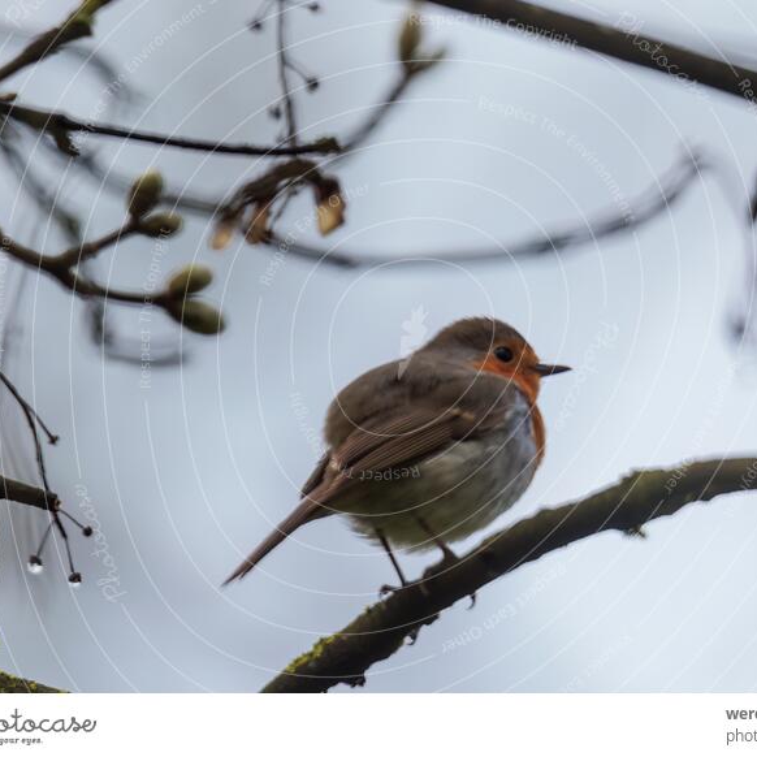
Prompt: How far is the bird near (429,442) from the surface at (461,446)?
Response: 1.0 cm.

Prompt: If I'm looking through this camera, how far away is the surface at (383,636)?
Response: 51.2 cm.

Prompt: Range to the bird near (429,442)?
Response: 54.5 cm.

